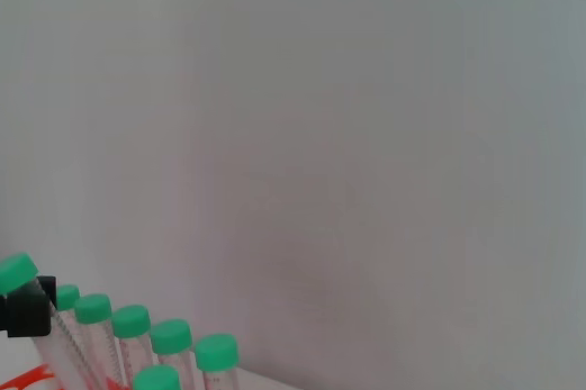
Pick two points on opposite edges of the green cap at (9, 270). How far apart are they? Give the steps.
True size ≈ 1.5 cm
Edge pixels: (3, 260), (19, 286)
Size in the image = √((19 - 3)² + (286 - 260)²) = 31 px
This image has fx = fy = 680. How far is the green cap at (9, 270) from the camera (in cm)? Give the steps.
Distance = focal length · true size / size in the image = 680 · 1.5 / 31 = 32.9 cm
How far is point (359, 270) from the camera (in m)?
0.473
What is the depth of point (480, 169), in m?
0.393
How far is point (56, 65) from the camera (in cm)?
60.2
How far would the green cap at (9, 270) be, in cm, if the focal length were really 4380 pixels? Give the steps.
Distance = focal length · true size / size in the image = 4380 · 1.5 / 31 = 211.9 cm
